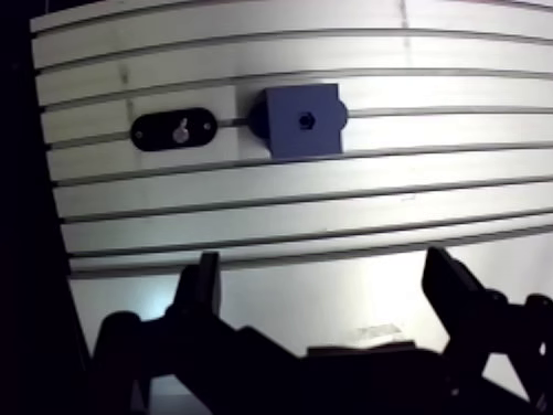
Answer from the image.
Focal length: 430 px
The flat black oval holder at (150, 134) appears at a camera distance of 0.478 meters.
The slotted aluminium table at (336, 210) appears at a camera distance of 0.530 meters.
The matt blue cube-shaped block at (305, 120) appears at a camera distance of 0.438 meters.
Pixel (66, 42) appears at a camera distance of 0.450 meters.
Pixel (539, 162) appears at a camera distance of 0.529 meters.
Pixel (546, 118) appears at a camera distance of 0.514 meters.
